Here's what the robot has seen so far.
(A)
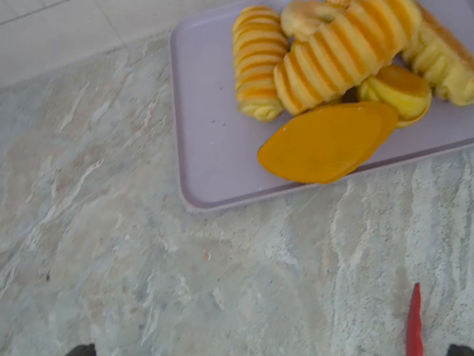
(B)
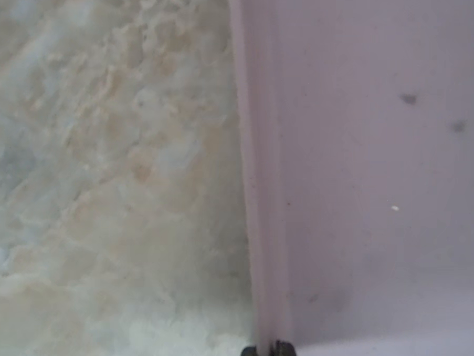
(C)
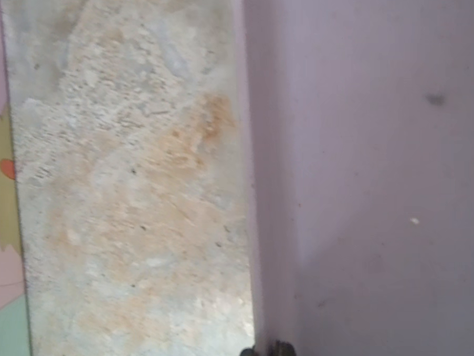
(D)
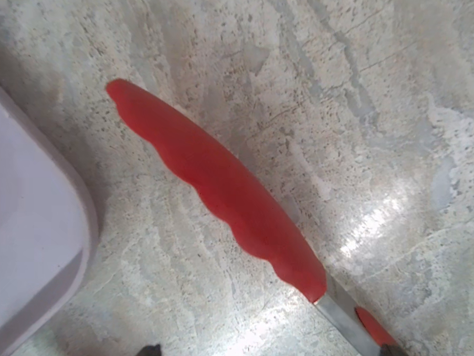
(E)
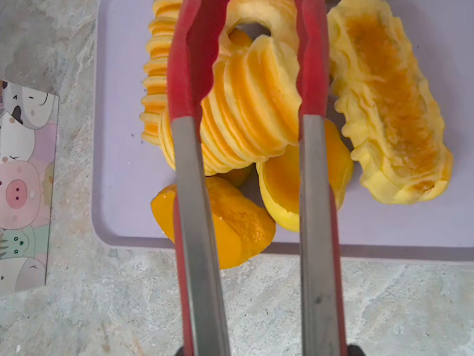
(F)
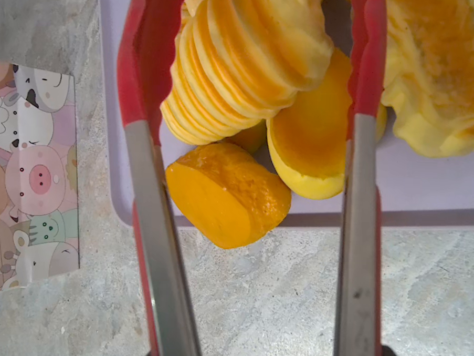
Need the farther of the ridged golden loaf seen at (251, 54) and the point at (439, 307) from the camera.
The point at (439, 307)

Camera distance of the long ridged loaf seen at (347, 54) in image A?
Around 31.6 cm

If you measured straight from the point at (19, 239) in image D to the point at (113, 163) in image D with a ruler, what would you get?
Around 4.8 cm

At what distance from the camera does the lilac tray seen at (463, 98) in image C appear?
Around 7.8 cm

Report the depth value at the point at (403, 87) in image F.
Around 16.9 cm

